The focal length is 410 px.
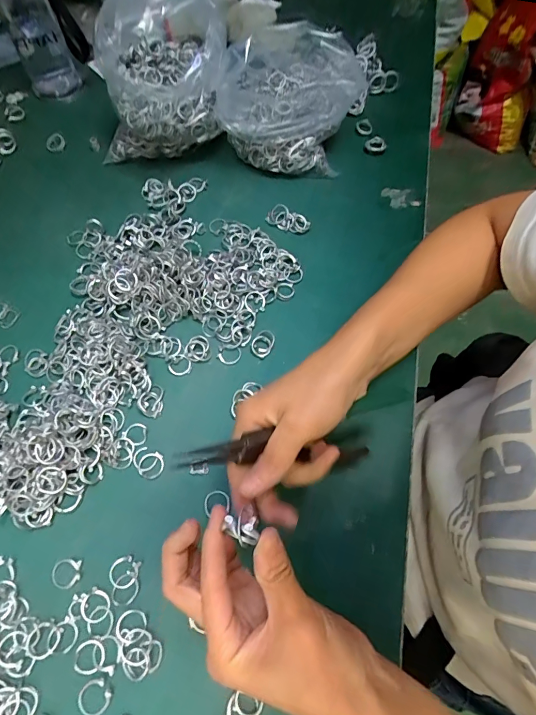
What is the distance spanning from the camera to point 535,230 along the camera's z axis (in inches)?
11.59

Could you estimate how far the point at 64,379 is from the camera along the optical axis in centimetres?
38.3

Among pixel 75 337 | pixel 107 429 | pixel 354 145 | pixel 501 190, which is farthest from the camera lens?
pixel 501 190

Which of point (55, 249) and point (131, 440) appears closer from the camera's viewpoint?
point (131, 440)

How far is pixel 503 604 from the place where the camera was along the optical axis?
0.704ft

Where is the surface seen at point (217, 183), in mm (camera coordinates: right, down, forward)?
(-61, -207, 491)

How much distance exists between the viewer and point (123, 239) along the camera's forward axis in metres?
0.448

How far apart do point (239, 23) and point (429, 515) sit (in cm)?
66.4

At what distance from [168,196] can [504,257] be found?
0.359 metres

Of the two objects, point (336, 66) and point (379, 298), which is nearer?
point (379, 298)

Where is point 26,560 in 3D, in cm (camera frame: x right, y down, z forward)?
(-19.1, 16.1, 31.8)

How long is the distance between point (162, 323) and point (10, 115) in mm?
395

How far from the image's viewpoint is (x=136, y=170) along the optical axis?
0.504 metres

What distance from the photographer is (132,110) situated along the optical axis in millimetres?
448

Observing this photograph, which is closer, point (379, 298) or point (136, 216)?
point (379, 298)

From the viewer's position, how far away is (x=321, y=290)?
0.440 metres

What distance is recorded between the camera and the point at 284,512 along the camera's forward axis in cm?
26.2

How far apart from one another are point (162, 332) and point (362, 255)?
23.7 cm

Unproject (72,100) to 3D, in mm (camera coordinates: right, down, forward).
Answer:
(-271, -355, 567)

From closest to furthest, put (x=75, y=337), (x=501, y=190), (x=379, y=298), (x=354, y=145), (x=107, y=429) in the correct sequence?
(x=379, y=298) → (x=107, y=429) → (x=75, y=337) → (x=354, y=145) → (x=501, y=190)

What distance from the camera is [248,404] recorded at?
260 millimetres

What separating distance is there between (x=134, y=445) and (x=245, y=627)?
19.0cm

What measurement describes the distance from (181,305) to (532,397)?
305 mm
